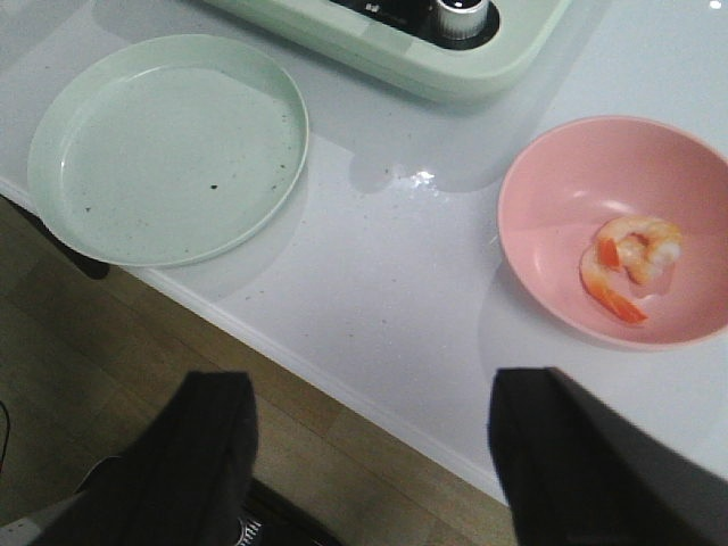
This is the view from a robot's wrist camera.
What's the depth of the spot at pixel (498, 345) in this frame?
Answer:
approximately 12.9 inches
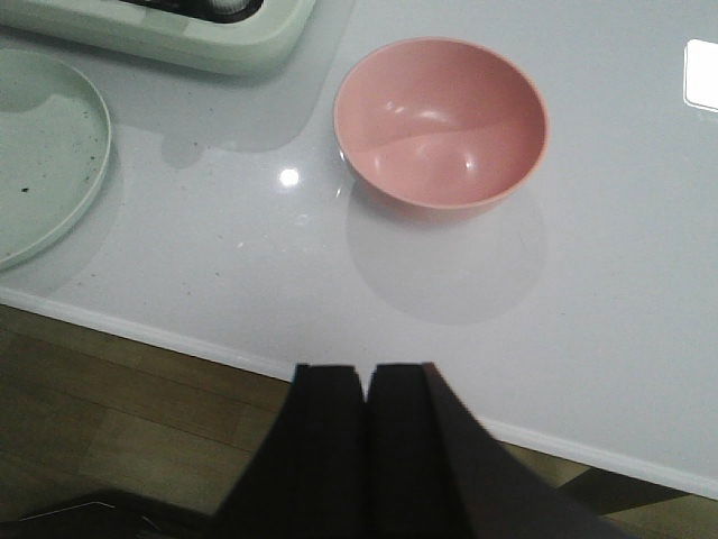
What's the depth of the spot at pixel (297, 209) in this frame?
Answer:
approximately 15.1 inches
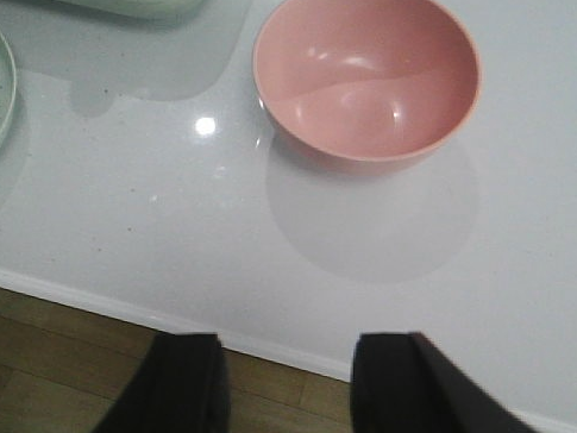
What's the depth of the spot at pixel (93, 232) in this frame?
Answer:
approximately 14.0 inches
